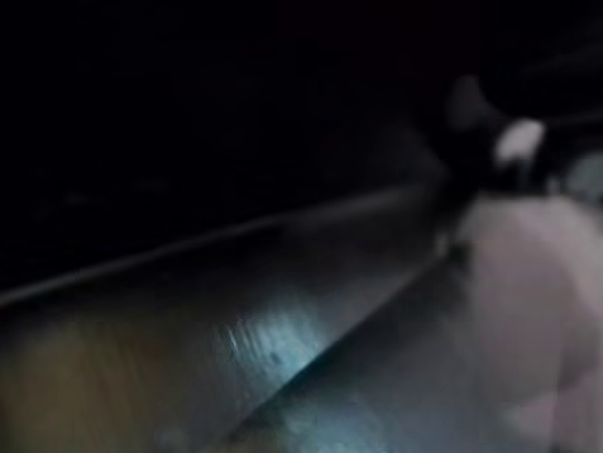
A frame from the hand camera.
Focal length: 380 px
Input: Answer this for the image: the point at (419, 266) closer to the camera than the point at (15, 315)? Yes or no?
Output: no
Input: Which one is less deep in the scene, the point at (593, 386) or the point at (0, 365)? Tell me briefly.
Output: Closer: the point at (0, 365)
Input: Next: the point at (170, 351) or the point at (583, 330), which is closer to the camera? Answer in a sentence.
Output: The point at (170, 351) is nearer the lens.
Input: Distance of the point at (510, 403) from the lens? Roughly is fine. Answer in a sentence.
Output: The depth is 76 mm.
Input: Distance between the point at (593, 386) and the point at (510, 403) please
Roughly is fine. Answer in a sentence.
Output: The distance is about 38 mm.
